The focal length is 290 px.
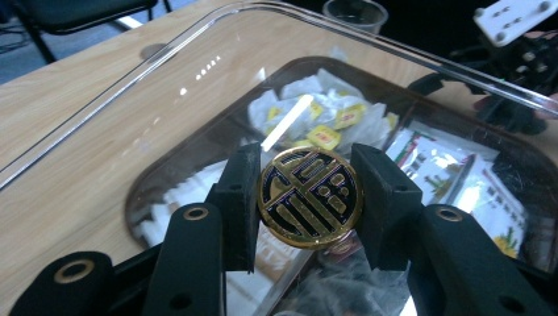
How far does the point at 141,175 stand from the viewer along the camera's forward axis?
0.662 ft

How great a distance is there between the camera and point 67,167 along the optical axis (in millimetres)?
281

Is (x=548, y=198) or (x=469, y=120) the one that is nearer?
(x=548, y=198)

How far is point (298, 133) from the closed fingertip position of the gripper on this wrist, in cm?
14.5

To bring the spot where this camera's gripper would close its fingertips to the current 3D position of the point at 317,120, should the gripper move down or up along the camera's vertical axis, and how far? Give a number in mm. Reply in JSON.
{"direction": "up", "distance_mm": 45}

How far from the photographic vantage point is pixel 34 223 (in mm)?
244

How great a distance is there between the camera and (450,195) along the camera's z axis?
0.691 ft

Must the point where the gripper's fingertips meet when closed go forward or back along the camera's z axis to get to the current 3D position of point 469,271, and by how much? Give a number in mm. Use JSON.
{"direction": "back", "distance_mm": 60}

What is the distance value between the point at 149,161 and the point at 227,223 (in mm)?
242

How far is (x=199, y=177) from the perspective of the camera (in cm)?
24.6

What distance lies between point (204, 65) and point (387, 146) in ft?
0.897

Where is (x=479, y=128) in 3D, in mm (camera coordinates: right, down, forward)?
(182, -27, 258)

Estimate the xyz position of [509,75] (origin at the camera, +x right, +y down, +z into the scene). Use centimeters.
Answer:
(22.1, -7.9, 27.1)

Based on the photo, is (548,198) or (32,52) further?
(32,52)

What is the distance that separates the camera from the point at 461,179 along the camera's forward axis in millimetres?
217

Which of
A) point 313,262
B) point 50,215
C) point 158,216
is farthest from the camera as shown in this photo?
point 50,215

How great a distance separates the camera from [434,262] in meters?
0.062

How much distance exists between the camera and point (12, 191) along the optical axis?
0.861 ft

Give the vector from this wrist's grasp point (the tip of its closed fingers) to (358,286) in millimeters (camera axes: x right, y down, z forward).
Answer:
(40, 72, 63)

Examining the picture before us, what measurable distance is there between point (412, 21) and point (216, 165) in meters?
0.407

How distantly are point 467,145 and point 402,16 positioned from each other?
0.990ft

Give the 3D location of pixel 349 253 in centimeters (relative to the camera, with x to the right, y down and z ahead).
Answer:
(4.7, 6.3, 19.0)

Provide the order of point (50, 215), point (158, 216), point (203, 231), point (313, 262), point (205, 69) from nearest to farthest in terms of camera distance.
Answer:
point (203, 231) < point (313, 262) < point (158, 216) < point (50, 215) < point (205, 69)

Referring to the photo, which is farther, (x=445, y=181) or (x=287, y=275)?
(x=445, y=181)

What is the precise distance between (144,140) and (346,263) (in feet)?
0.792

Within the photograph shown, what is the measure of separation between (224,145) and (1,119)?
10.62 inches

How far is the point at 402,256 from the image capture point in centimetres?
7.9
